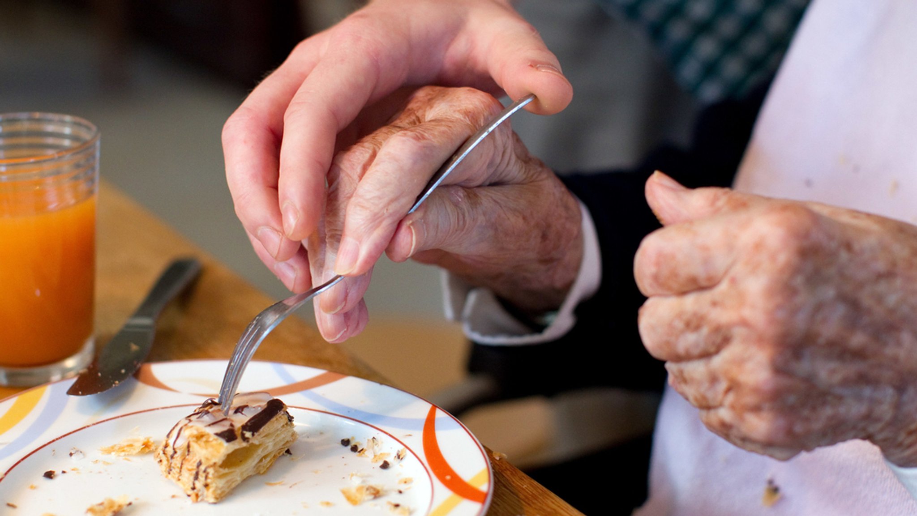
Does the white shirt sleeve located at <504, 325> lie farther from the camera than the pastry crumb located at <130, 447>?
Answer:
yep
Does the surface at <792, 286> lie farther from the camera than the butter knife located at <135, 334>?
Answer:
nope
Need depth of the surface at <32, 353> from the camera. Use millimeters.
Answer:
590mm, roughly.
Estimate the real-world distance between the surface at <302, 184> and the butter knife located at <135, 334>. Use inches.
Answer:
That's roughly 6.0in.
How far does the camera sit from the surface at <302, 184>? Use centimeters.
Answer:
The surface at <302, 184> sits about 51.4cm away.
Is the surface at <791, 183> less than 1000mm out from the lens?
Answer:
yep
